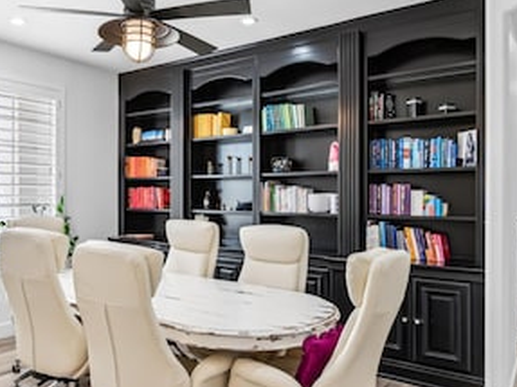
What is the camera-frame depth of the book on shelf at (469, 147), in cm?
342.8
